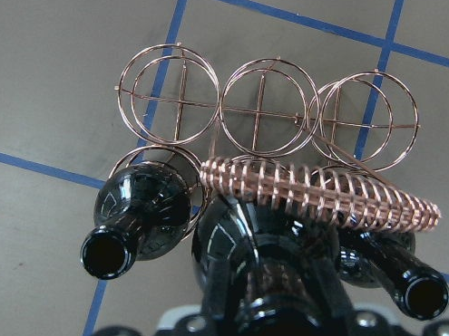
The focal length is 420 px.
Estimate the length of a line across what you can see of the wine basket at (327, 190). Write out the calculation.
Real size ≈ 31.5 cm
Edge pixels: (140, 140), (417, 135)
Size in the image = √((417 - 140)² + (140 - 135)²) = 277 px
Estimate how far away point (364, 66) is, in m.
0.477
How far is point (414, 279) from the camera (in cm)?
22.4
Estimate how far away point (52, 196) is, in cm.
46.8
